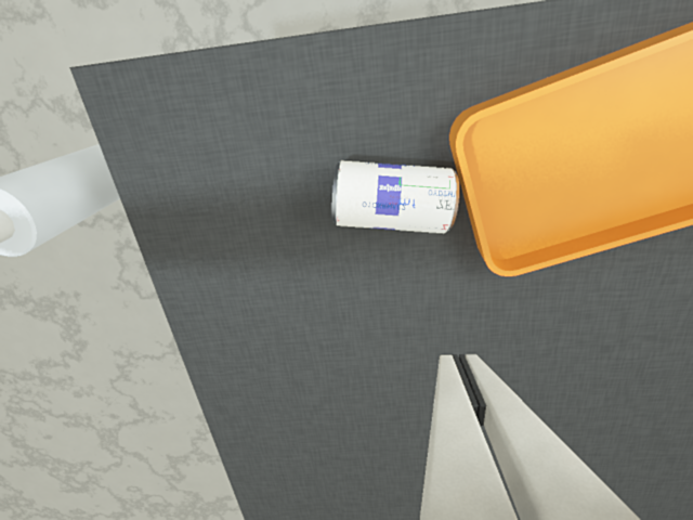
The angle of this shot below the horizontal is 63°.
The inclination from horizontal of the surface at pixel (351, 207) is 5°.
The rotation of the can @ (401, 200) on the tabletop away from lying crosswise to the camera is 3°.
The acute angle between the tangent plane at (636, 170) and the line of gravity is 90°.
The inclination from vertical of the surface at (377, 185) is 54°.
